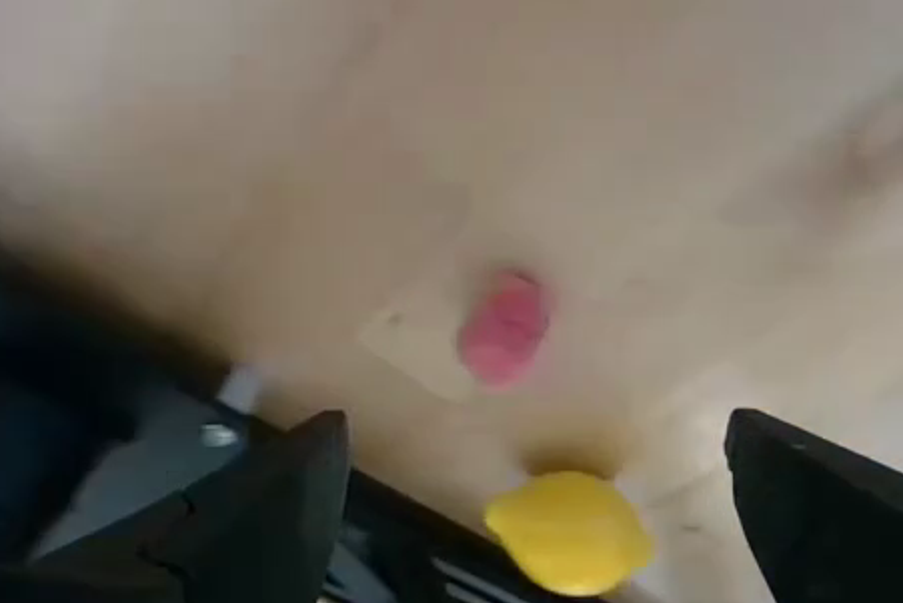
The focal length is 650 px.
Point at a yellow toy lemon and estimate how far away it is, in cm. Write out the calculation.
Location: (563, 521)
Edges: (532, 480), (614, 587)
Apparent span = sqrt((614 - 532)^2 + (587 - 480)^2) = 135 px
Actual span: about 4.8 cm
Distance from the camera = focal length * actual span / apparent span = 650 * 4.8 / 135 = 23.1 cm
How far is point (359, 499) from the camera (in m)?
0.252
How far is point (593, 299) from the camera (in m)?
0.190
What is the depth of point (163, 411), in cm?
20.7
